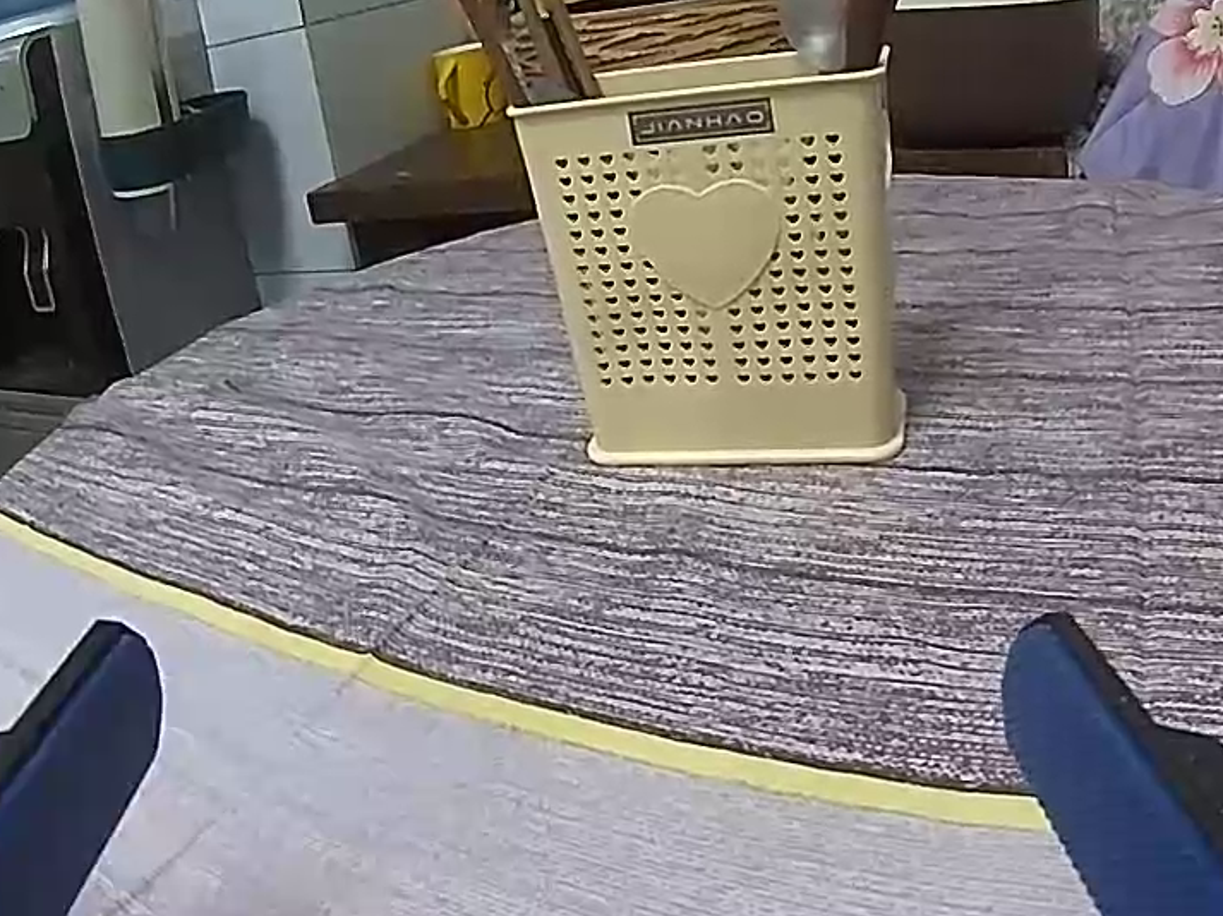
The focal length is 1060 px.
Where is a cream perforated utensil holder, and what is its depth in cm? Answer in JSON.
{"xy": [716, 229], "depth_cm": 39.1}
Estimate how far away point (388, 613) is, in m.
0.367
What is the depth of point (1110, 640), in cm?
28.0
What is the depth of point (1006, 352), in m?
0.474
